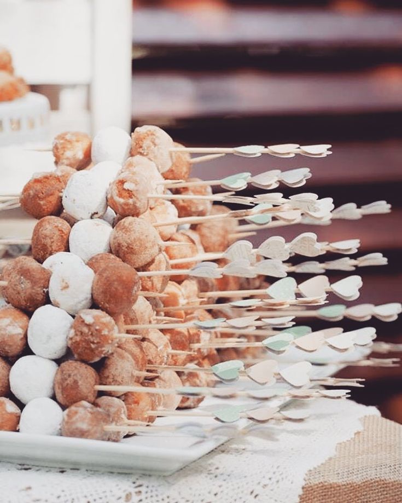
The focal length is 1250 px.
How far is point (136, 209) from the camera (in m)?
0.882
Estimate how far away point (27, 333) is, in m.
0.858
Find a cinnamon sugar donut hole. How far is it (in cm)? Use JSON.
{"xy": [116, 288], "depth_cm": 84.3}
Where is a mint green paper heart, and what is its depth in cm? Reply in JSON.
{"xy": [283, 289], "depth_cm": 87.9}
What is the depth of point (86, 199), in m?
0.891
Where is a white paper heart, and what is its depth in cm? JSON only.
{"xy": [297, 374], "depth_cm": 85.2}
